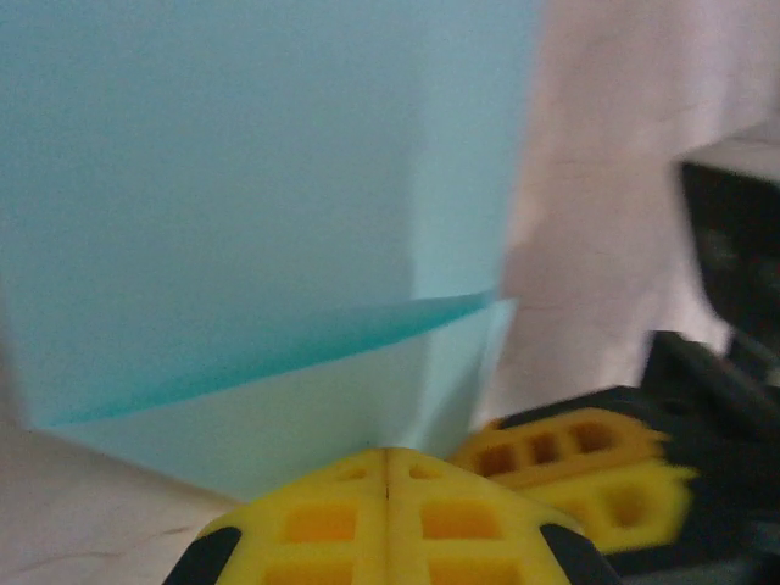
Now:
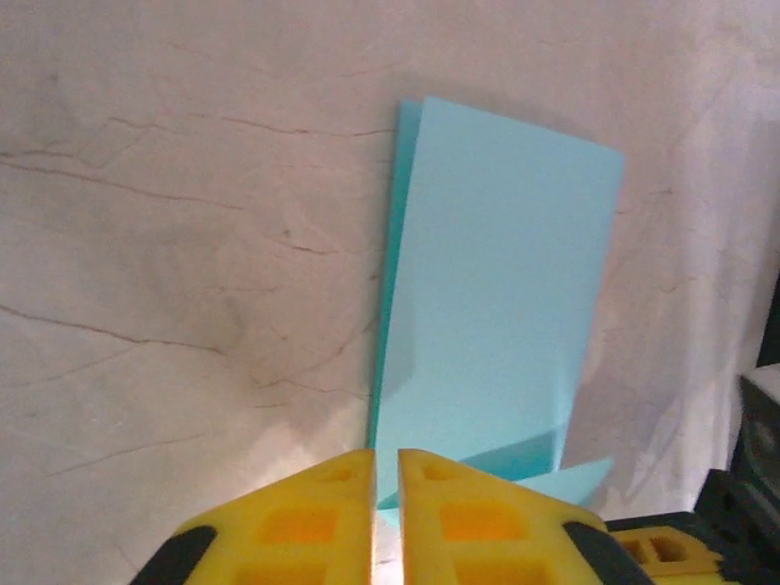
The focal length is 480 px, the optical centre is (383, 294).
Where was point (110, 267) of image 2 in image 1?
out of view
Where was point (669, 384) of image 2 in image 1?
[659, 256]
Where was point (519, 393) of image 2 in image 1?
[426, 250]
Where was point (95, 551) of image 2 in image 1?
out of view
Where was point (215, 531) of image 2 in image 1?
on the gripper
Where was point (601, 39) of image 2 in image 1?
out of view
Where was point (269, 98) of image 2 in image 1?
out of view
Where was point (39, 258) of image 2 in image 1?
out of view
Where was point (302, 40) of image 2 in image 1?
out of view
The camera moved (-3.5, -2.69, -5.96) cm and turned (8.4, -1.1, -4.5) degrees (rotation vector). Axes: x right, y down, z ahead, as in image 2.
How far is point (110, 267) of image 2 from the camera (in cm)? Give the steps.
Same point in image 1: out of view, so can't triangulate
Depth ≈ 7.6 cm
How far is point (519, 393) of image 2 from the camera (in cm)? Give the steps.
Same point in image 1: (426, 250)
Lens distortion: small
Corrected for the turn = (426, 250) rotated by (-8.4, 1.1, 4.5) degrees = (436, 324)
Disparity in x = 436 − 519 = -83 px
Pixels from centre = 436 − 383 = 53 px
Depth = (focal length × move right − pixels from centre × move ahead) ÷ disparity = (480 × (-3.5) − 53 × (-5.96)) ÷ (-83) = (-1680 − (-315.88)) ÷ (-83) = -1364.12 ÷ (-83) = 16.4 cm
